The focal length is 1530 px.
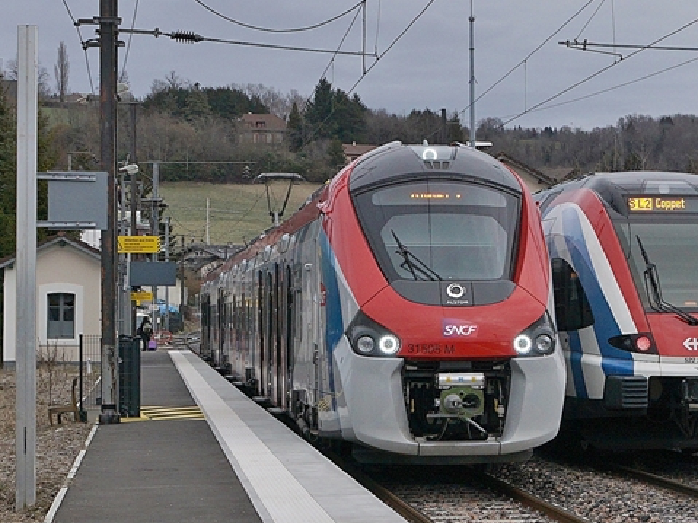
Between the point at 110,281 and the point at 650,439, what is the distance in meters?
9.55

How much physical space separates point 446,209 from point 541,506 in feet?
11.3

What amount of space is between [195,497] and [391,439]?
2118 mm

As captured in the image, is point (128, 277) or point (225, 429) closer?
point (225, 429)

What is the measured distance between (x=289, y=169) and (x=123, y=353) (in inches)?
1174

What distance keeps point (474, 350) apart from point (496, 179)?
2.23 meters

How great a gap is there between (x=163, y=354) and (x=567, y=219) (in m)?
48.0

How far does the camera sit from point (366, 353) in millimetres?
15778

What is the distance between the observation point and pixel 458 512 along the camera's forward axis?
1525cm

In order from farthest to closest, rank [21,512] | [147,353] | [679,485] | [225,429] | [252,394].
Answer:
[147,353], [252,394], [225,429], [679,485], [21,512]

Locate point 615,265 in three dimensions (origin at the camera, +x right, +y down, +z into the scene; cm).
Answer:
(322, 6, 1830)

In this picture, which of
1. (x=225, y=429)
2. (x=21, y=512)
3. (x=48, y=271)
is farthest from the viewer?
(x=48, y=271)

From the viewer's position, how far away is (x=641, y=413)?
1796 cm

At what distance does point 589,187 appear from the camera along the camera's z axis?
761 inches

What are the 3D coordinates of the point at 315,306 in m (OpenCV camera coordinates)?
(-0.38, 0.52, 17.88)

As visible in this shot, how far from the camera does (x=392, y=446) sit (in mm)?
15809

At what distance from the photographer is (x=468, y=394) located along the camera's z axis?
1580 centimetres

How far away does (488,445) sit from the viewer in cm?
1590

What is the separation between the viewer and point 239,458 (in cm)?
1836

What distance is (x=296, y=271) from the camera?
19.8 metres

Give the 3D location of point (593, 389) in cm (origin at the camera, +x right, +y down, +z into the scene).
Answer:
(297, 156, 1850)

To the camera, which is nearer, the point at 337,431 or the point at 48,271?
the point at 337,431
